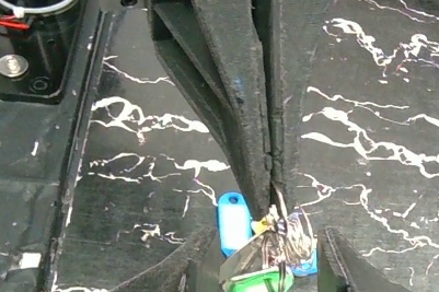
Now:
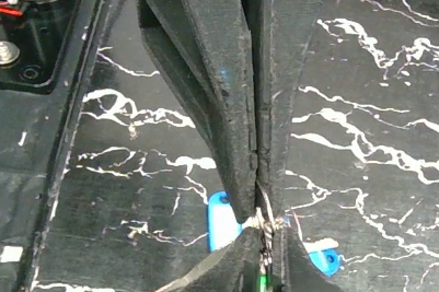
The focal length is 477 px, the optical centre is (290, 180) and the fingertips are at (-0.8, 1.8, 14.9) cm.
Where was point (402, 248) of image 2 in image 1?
[406, 241]
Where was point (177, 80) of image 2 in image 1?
[190, 88]
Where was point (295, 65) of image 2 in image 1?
[303, 71]
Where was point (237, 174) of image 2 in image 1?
[252, 175]
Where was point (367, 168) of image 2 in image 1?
[369, 165]
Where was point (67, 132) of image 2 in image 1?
[77, 141]
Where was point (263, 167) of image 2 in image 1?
[277, 168]
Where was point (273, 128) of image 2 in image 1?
[285, 131]
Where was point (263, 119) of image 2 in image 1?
[275, 122]
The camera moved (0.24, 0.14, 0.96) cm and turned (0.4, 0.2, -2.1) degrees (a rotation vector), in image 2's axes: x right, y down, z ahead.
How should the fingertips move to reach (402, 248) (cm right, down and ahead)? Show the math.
Match in image 1: (406, 241)
Lens distortion: small
Without the rotation = (406, 241) rotated by (-0.4, -0.2, 2.1) degrees = (402, 249)
Disparity in y = 249 - 248 = 1 px, too small to triangulate
Depth ≈ 33.8 cm
Right of the camera = (x - centre x) * depth / focal length = (402 - 290) * 33.8 / 477 = 7.9 cm
Down from the camera = (y - centre y) * depth / focal length = (248 - 180) * 33.8 / 477 = 4.8 cm
Offset = (right, down, depth) - fingertips = (7.9, 4.8, 33.8) - (-0.8, 1.8, 14.9) = (8.7, 3.0, 18.9) cm
Between the fingers? no
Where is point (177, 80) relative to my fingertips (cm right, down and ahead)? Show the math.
Match in image 1: (190, 88)
Lens distortion: small, but there's too little parallax to triangulate reliably
Depth ≈ 16.2 cm
Right of the camera = (x - centre x) * depth / focal length = (177 - 290) * 16.2 / 477 = -3.8 cm
Down from the camera = (y - centre y) * depth / focal length = (80 - 180) * 16.2 / 477 = -3.4 cm
Offset = (right, down, depth) - fingertips = (-3.8, -3.4, 16.2) - (-0.8, 1.8, 14.9) = (-3.0, -5.2, 1.3) cm
Between the fingers? no
